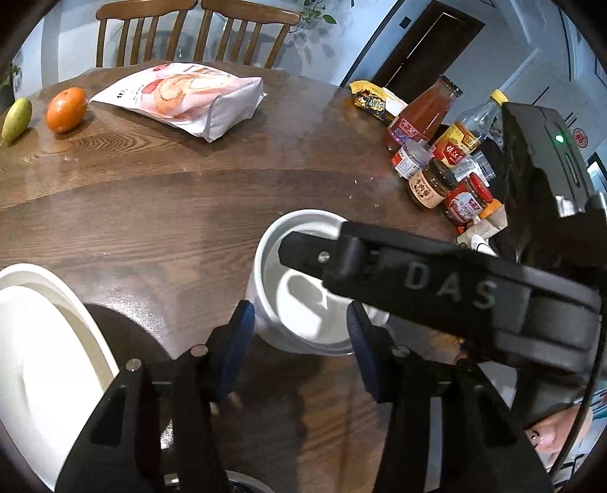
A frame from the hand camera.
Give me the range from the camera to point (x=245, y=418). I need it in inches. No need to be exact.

Around 5in.

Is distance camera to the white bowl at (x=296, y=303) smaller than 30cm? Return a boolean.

True

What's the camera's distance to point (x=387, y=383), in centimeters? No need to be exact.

7cm from the camera.

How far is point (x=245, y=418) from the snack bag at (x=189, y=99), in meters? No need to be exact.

Around 0.26m.

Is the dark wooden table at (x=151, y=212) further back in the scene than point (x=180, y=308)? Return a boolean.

True

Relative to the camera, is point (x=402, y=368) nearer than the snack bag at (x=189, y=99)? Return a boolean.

True

